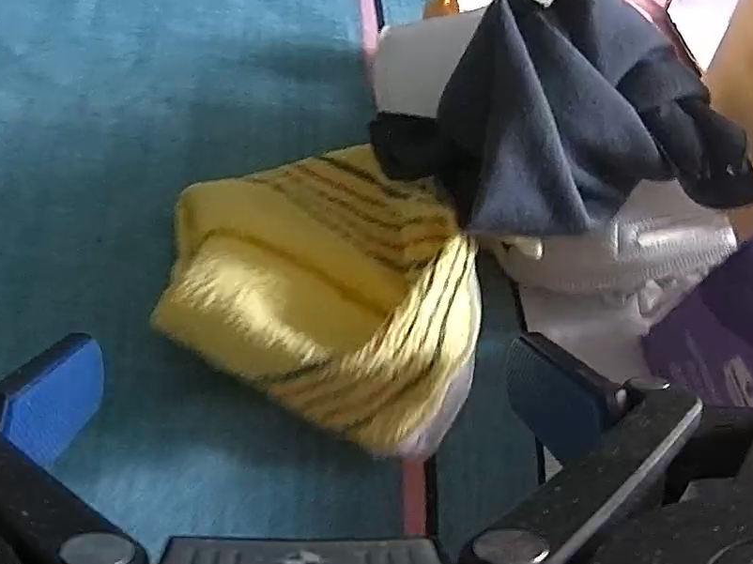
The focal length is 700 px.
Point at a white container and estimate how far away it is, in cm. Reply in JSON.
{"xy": [414, 68], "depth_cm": 21.4}
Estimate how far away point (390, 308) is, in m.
0.154
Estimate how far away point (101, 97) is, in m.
0.238
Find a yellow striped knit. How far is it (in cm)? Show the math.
Location: (330, 294)
Endpoints: (266, 394), (392, 178)
Apparent size = √((392 - 266)² + (394 - 178)²) = 250 px
Actual size ≈ 6.0 cm
Depth = focal length · actual size / apparent size = 700 · 6.0 / 250 = 16.8 cm
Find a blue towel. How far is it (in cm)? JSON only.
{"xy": [10, 68], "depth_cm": 23.9}
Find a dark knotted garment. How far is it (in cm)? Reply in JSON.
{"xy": [564, 125], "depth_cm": 15.5}
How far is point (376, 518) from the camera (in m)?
0.166
